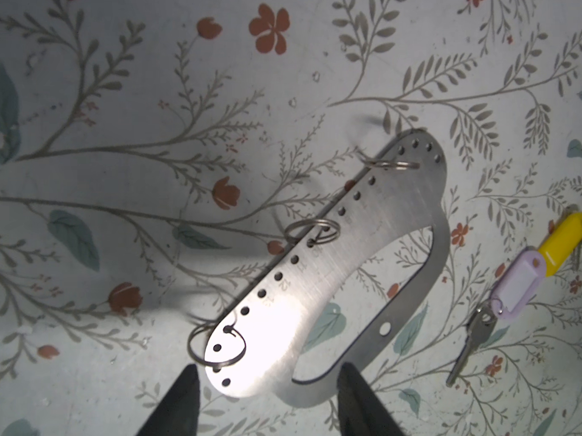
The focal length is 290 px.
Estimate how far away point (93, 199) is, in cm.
9.9
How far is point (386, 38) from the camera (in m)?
0.125
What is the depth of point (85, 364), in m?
0.108
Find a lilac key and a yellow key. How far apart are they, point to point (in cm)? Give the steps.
Lilac key: pixel (515, 289), depth ~ 18.2 cm
Yellow key: pixel (563, 240), depth ~ 18.9 cm
Difference in the image plane ~ 4.7 cm
Depth difference = 18.9 - 18.2 = 0.7 cm
Straight-line distance = sqrt(difference in the image plane**2 + depth difference**2) = sqrt(4.7**2 + 0.7**2) = 4.8 cm
